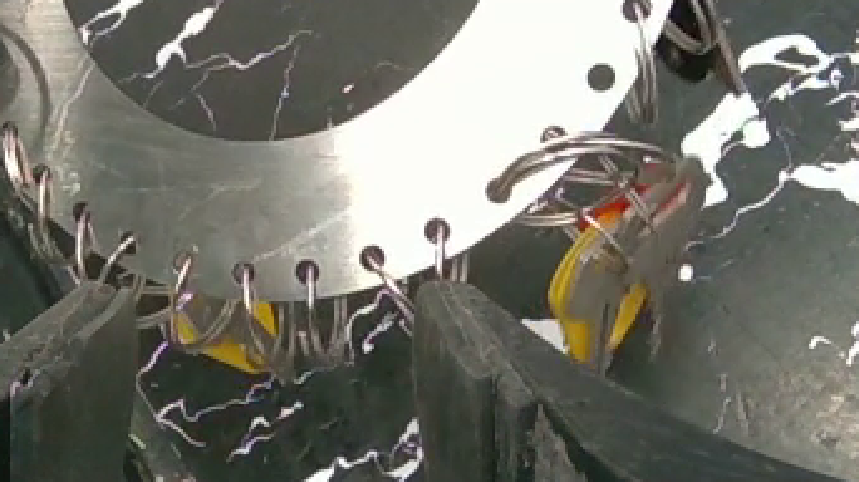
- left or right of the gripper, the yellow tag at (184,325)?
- Confirmed: left.
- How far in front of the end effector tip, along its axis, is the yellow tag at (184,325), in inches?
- About 0.2 inches along the axis.
